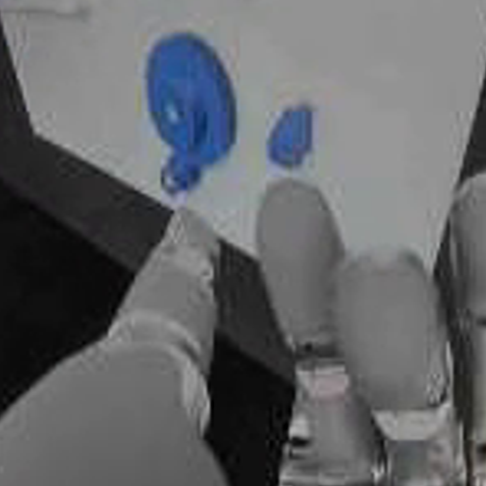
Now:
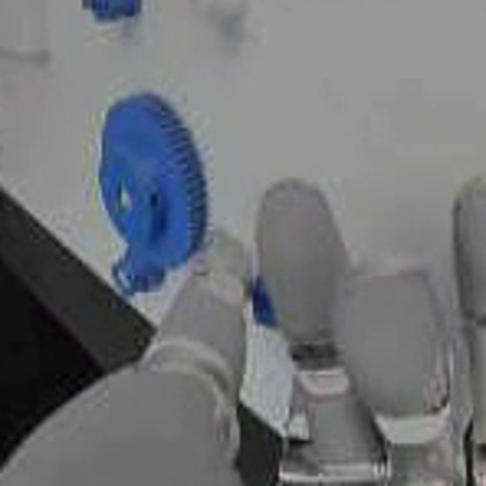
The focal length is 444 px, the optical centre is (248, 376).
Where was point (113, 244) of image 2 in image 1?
[161, 153]
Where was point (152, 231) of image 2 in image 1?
[194, 138]
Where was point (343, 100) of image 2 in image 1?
[333, 26]
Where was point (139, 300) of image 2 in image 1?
[180, 201]
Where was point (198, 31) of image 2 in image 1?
out of view
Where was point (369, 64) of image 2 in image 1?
[348, 1]
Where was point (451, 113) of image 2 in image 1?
[405, 28]
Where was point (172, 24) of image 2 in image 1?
out of view
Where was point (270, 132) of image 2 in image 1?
[283, 53]
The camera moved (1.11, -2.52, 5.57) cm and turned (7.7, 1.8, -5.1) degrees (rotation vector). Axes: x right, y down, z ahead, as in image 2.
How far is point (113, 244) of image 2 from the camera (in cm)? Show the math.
Match in image 1: (161, 153)
Lens distortion: too large to triangulate
Depth by eye ≈ 23.9 cm
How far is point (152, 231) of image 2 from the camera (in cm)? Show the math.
Match in image 1: (194, 138)
Lens distortion: too large to triangulate
Depth by eye ≈ 16.7 cm
